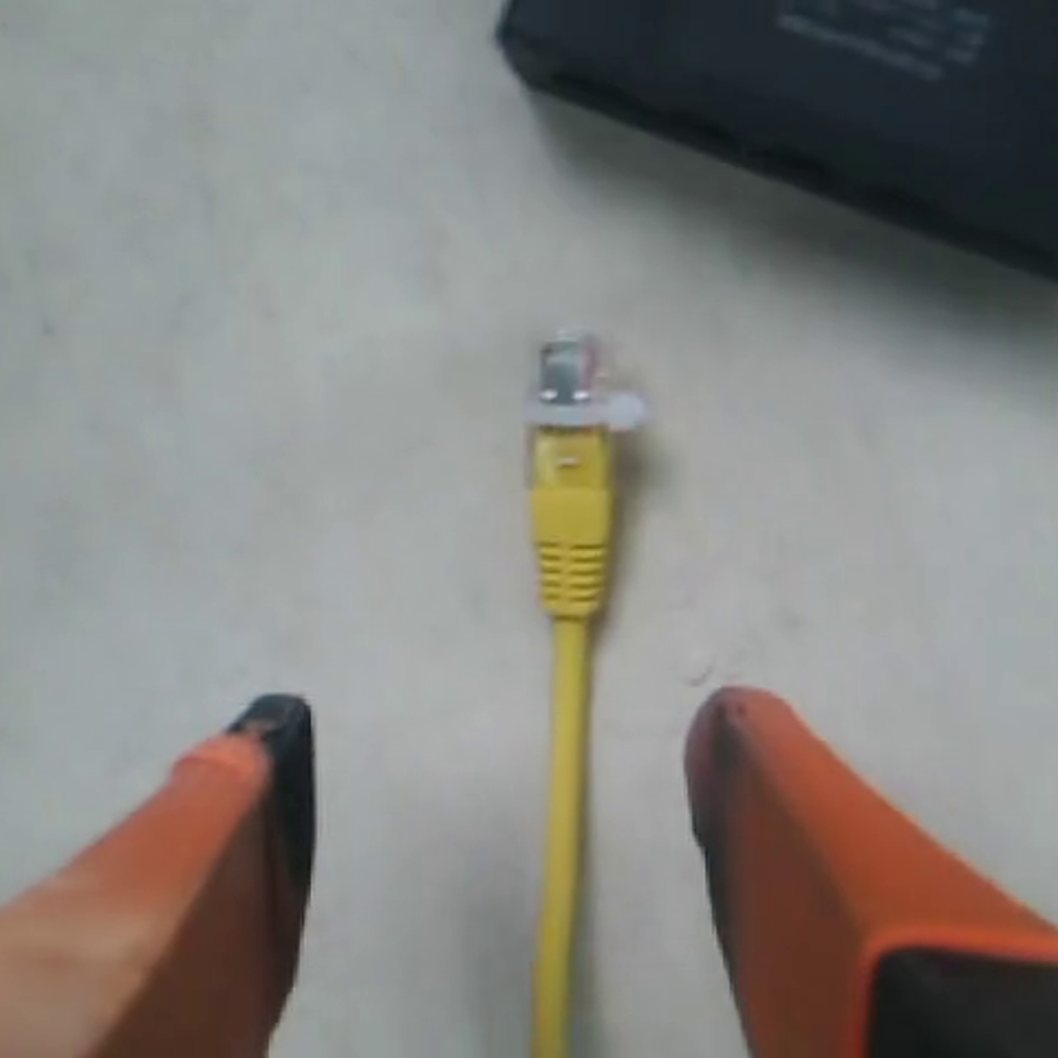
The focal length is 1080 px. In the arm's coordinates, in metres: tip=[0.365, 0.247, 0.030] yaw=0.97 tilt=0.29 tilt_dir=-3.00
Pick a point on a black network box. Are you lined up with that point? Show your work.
Black network box: pixel (1039, 133)
Going straight down, the gripper lands at: (571, 658)
Offset right in the image: about 0.055 m
Offset up in the image: about 0.072 m
Image right, in the arm's axes = (cos(yaw), sin(yaw)) = (cos(0.97), sin(0.97)) = (0.565, 0.825)
Image up, in the arm's axes = (-sin(yaw), cos(yaw)) = (-0.825, 0.565)
Move = offset right * image right + offset up * image up = 0.055 * (0.565, 0.825) + 0.072 * (-0.825, 0.565) = (-0.028, 0.086) m
Goal = tip + move = (0.365, 0.247) + (-0.028, 0.086) = (0.337, 0.333) m
Distance to move = sqrt((-0.028)^2 + 0.086^2) = 0.090 m
Lined up (within 0.02 m)? 0.090 >= 0.02, so no
